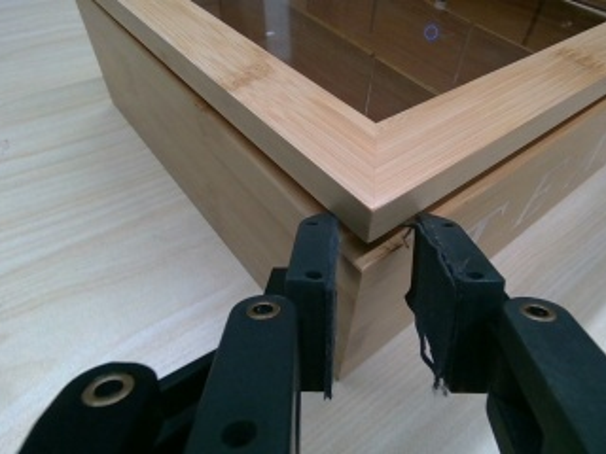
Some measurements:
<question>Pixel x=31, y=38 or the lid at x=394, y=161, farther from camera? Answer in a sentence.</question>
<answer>Seen from the camera, of pixel x=31, y=38 and the lid at x=394, y=161 the further one is pixel x=31, y=38.</answer>
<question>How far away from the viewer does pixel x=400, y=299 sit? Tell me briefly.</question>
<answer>In camera coordinates, pixel x=400, y=299 has a depth of 0.14m.</answer>
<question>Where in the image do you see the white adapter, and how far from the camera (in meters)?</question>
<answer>The camera can't see the white adapter from here.</answer>
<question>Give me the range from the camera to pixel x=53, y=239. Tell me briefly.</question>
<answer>The camera is separated from pixel x=53, y=239 by 0.20m.</answer>
